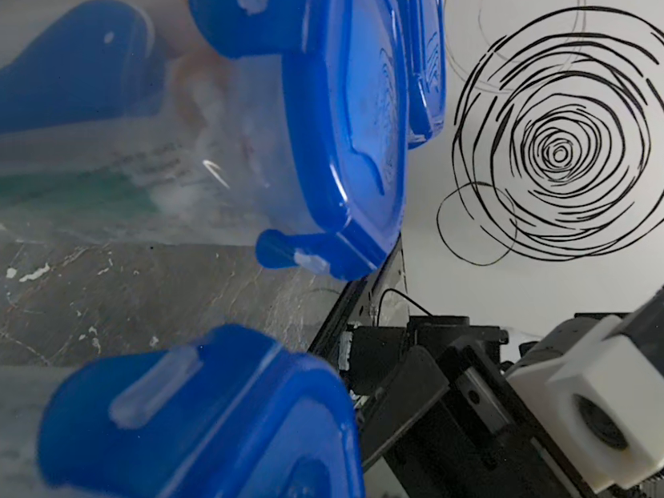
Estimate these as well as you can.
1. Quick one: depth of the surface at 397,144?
6.3 inches.
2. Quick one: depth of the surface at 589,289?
29.6 inches.
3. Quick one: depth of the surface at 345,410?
4.2 inches.
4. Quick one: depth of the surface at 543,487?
8.0 inches.
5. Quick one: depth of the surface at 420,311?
33.7 inches.
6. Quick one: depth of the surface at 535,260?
29.9 inches.
